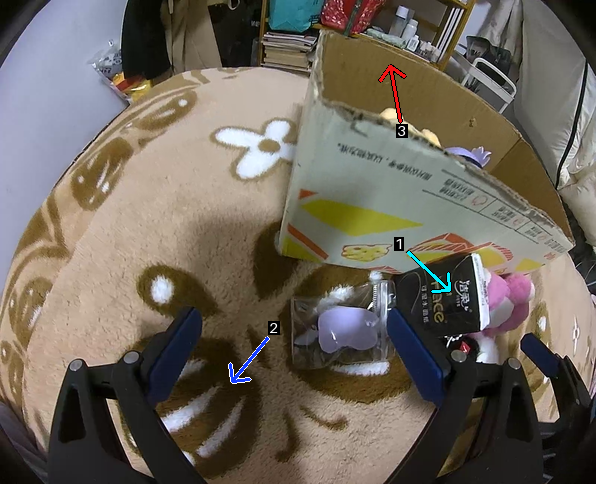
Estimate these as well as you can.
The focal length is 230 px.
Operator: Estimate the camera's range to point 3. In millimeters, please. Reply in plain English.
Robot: I'd say 136 mm.
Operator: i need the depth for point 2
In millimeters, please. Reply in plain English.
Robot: 120 mm, roughly.
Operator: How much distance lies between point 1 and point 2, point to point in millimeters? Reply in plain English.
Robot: I'd say 144 mm.
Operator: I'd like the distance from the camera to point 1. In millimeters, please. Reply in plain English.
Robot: That's 113 mm.
